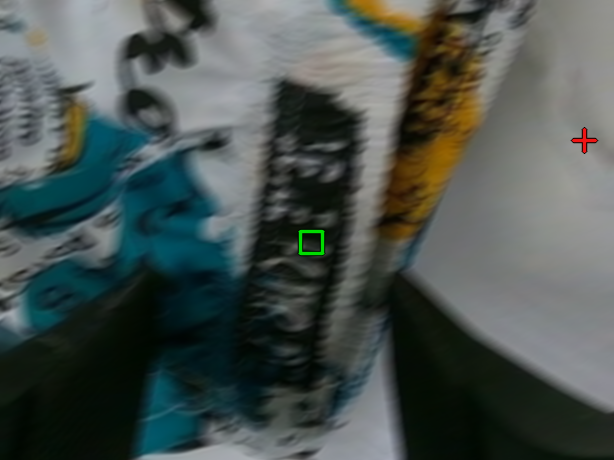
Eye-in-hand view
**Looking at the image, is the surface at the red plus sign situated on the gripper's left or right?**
right

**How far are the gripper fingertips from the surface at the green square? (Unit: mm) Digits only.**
17

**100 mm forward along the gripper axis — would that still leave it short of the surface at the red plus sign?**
No.

